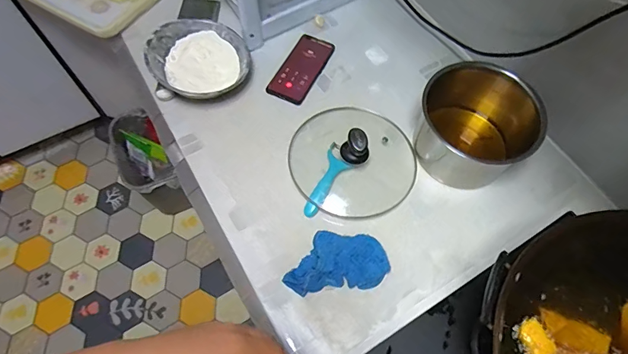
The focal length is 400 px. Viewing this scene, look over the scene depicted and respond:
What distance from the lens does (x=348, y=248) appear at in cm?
63.4

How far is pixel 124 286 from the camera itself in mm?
1348

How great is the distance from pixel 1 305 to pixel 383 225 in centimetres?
132.7

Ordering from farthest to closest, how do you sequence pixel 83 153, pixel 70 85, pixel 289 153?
pixel 83 153 → pixel 70 85 → pixel 289 153

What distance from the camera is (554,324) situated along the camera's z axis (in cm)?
50.2

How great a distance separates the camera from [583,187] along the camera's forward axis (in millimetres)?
725

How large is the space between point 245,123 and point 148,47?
221mm

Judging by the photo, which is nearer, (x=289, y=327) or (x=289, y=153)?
(x=289, y=327)

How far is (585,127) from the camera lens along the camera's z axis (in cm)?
77.1

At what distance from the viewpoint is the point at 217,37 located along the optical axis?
0.801 m

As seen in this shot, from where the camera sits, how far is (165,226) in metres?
1.436

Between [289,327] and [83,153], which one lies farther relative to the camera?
[83,153]

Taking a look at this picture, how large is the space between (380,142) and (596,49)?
0.432 meters

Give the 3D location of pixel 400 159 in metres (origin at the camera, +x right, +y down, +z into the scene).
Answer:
(0.155, -0.031, 0.718)

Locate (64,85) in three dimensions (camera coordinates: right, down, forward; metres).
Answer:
(-0.809, -0.297, 1.335)

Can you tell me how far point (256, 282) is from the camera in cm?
61.8

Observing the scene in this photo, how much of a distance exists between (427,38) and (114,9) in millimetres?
658

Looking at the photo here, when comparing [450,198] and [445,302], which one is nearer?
[445,302]

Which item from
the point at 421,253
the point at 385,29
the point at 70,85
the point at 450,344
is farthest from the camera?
the point at 70,85

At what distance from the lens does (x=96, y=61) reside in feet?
4.054

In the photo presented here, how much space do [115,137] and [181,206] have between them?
0.316m

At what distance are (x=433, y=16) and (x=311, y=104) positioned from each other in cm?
45.5

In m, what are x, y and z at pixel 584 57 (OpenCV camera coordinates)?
(0.500, -0.220, 0.737)
